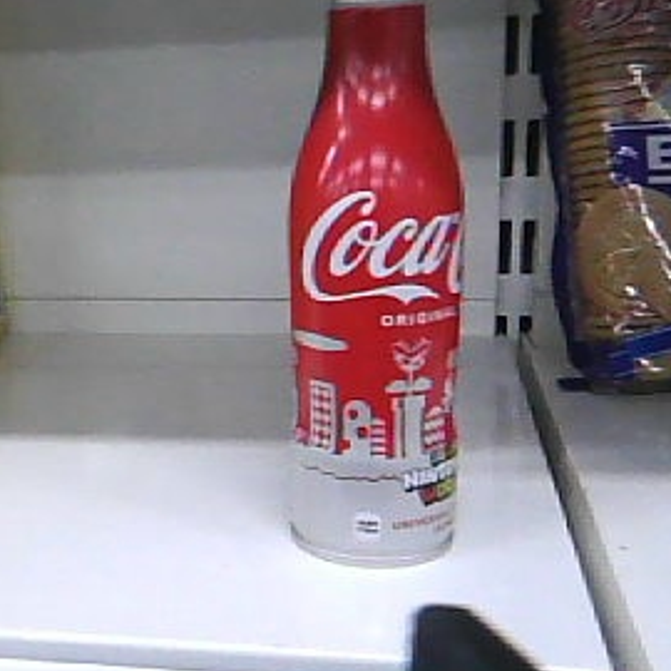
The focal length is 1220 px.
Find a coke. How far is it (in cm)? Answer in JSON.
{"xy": [374, 252], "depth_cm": 35.0}
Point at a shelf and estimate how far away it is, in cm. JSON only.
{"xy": [105, 500], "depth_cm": 42.3}
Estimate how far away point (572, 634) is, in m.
0.324
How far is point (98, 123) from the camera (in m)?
0.639
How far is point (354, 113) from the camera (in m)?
0.349
